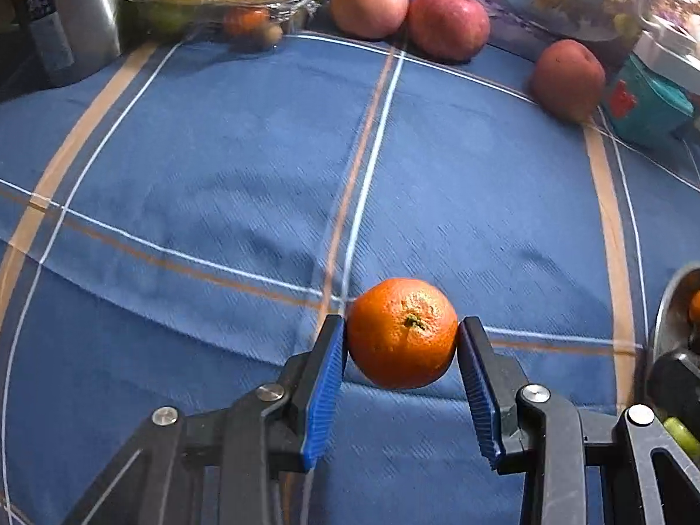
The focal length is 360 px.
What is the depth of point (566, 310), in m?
0.219
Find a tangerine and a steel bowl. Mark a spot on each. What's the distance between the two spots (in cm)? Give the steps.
Tangerine: at (403, 323), depth ≈ 10.6 cm
Steel bowl: at (696, 278), depth ≈ 24.2 cm
Difference across the image ≈ 27.2 cm
Depth difference = 24.2 − 10.6 = 13.6 cm
Total distance = √(difference across the image² + depth difference²) = √(27.2² + 13.6²) = 30.4 cm
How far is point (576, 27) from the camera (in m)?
0.322
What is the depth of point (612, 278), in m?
0.242
